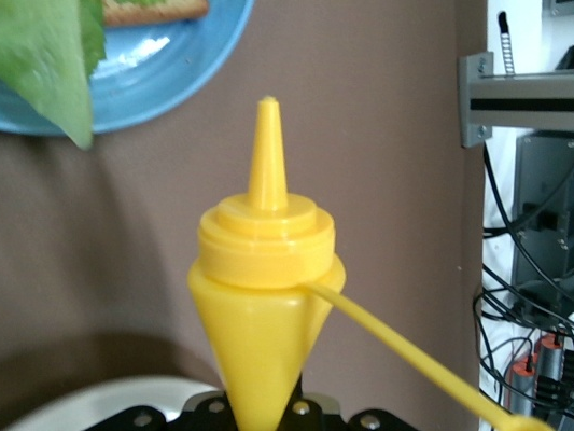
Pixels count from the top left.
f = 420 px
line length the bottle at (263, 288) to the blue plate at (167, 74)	0.158 metres
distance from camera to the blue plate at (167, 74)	0.221 metres
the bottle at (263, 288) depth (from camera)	0.106 metres
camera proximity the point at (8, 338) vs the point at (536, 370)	the point at (8, 338)
